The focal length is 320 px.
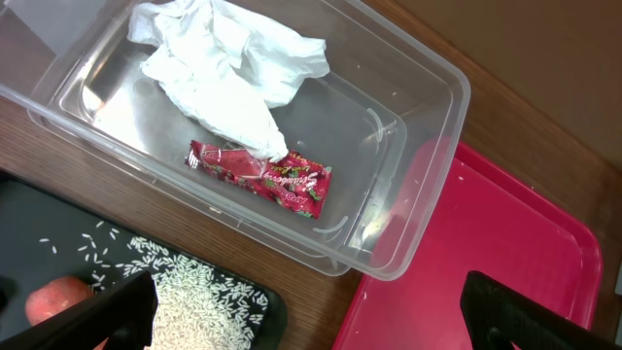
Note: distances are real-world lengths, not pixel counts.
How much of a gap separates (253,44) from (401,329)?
0.318m

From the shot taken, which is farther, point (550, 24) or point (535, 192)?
point (535, 192)

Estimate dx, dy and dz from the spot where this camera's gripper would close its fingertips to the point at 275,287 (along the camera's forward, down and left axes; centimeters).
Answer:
(20.5, 7.2, 3.3)

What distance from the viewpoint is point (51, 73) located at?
269 millimetres

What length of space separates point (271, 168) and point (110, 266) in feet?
0.522

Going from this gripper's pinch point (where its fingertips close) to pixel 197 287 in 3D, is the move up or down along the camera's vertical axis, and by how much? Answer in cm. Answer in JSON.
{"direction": "down", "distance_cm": 6.5}

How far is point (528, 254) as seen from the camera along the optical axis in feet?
1.273

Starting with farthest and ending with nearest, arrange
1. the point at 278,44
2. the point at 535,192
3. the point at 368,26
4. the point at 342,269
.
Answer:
the point at 535,192 > the point at 342,269 > the point at 278,44 > the point at 368,26

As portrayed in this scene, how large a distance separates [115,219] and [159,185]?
46 mm

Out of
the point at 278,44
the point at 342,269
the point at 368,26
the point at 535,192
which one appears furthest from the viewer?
the point at 535,192

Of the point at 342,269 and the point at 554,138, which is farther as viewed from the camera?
the point at 554,138

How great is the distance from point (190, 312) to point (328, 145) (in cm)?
20.3

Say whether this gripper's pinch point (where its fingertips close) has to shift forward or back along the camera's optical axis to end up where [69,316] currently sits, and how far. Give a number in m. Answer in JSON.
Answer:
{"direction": "back", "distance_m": 0.030}

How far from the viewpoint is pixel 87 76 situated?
0.280m

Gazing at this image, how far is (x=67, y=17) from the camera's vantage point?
23.3 cm

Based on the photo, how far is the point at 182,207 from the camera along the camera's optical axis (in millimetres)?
287

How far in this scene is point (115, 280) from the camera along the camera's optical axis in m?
0.262

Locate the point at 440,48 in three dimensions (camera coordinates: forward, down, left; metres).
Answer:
(0.400, -0.163, -0.165)

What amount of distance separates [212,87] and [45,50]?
138 mm

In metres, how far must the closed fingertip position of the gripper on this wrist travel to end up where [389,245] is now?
0.173

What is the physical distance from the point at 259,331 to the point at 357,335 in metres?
0.098

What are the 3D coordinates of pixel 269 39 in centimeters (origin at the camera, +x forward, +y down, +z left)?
(28.3, -12.3, 3.8)

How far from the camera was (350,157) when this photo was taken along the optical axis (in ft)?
1.103

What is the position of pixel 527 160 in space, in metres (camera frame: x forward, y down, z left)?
(0.413, -0.020, -0.285)

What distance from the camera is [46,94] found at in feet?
0.875

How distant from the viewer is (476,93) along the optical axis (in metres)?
0.405

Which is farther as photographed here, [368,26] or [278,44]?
[278,44]
